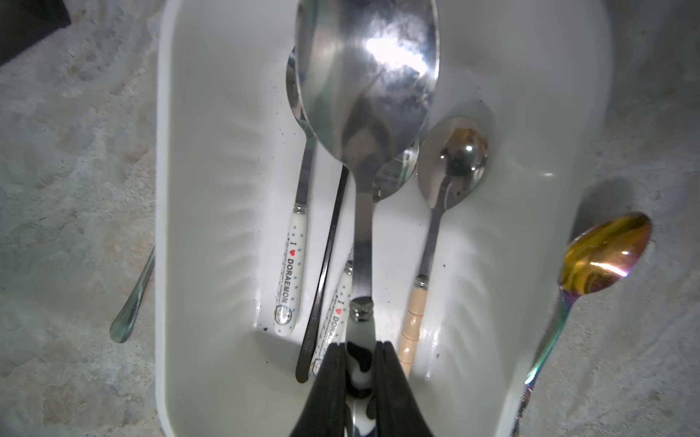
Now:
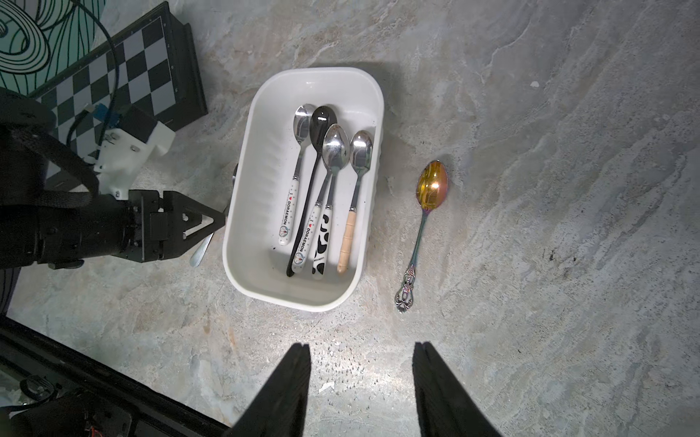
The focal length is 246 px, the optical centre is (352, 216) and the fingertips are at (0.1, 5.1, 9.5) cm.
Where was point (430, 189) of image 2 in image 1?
[600, 272]
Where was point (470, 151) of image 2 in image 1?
[687, 180]
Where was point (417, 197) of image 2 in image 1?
[564, 275]
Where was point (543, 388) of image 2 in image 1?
out of view
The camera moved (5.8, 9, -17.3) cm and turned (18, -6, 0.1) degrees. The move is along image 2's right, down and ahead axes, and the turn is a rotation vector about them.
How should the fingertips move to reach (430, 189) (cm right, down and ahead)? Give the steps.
Same point in image 1: (600, 272)
Lens distortion: small
Corrected for the turn = (600, 272) rotated by (-18, 6, -0.1) degrees = (703, 377)
Parallax in x = 703 - 430 = 273 px
Pixels from centre = 703 - 352 = 351 px
Depth = (focal length × move right - pixels from centre × move ahead) / parallax = (246 × 5.8 - 351 × (-17.3)) / 273 = (1426.8 - (-6072.3)) / 273 = 7499.1 / 273 = 27.5 cm
Right of the camera ≈ 8.7 cm
Down from the camera ≈ -2.8 cm
Offset = (right, down, depth) - fingertips = (8.7, -2.8, 27.5) - (0.1, 5.1, 9.5) = (8.6, -7.9, 18.0) cm
Between the fingers? no
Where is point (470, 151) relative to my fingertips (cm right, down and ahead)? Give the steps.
Same point in image 1: (687, 180)
Lens distortion: small
Corrected for the turn = (687, 180) rotated by (-18, 6, -0.1) degrees = (774, 258)
Parallax in x = 774 - 470 = 304 px
Pixels from centre = 774 - 352 = 422 px
Depth = (focal length × move right - pixels from centre × move ahead) / parallax = (246 × 5.8 - 422 × (-17.3)) / 304 = (1426.8 - (-7300.6)) / 304 = 8727.4 / 304 = 28.7 cm
Right of the camera ≈ 13.7 cm
Down from the camera ≈ -7.1 cm
Offset = (right, down, depth) - fingertips = (13.7, -7.1, 28.7) - (0.1, 5.1, 9.5) = (13.6, -12.2, 19.2) cm
Between the fingers? no
